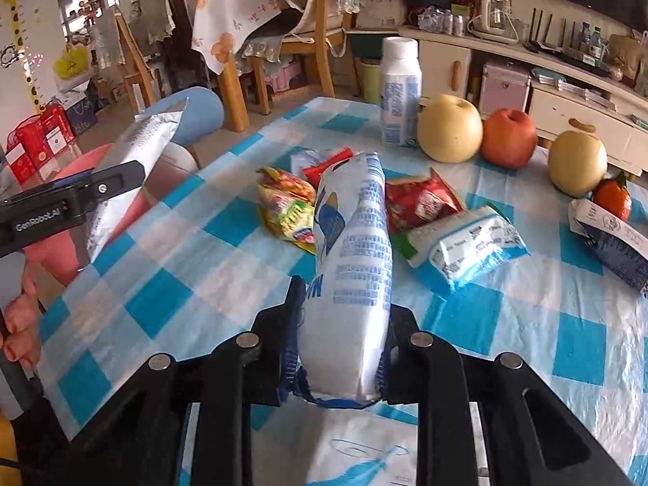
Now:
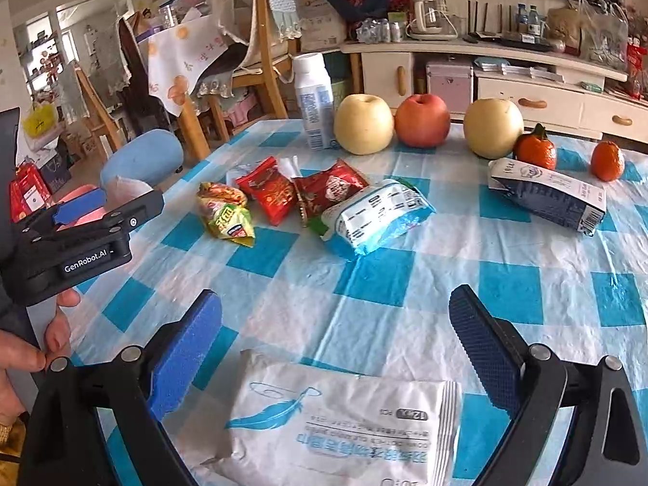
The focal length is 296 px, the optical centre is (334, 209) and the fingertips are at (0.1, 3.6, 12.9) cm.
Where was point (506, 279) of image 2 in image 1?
[580, 336]
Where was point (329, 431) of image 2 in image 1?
out of view
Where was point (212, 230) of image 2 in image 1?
[272, 227]
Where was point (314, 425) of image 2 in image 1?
[399, 485]
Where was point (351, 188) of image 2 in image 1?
[444, 208]
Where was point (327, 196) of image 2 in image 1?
[418, 213]
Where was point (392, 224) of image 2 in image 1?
[485, 259]
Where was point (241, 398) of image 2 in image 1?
[320, 457]
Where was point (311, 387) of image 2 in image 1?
[398, 446]
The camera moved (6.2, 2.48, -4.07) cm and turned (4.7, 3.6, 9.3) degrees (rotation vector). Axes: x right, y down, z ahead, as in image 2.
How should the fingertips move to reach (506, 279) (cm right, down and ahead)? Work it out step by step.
In image 1: (580, 336)
Lens distortion: too large to triangulate
Estimated depth: about 20.2 cm
Right of the camera: about 13.7 cm
Down from the camera: about 5.6 cm
From the fingertips = (right, down, depth) - fingertips = (13.7, 5.6, 20.2) - (0.1, 3.6, 12.9) = (13.6, 2.0, 7.3) cm
Between the fingers? no
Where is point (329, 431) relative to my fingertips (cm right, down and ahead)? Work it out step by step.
In image 1: out of view, so can't triangulate
Estimated depth: about 12.8 cm
Right of the camera: about -0.3 cm
Down from the camera: about 12.2 cm
From the fingertips = (right, down, depth) - fingertips = (-0.3, 12.2, 12.8) - (0.1, 3.6, 12.9) = (-0.4, 8.6, -0.1) cm
Between the fingers? no
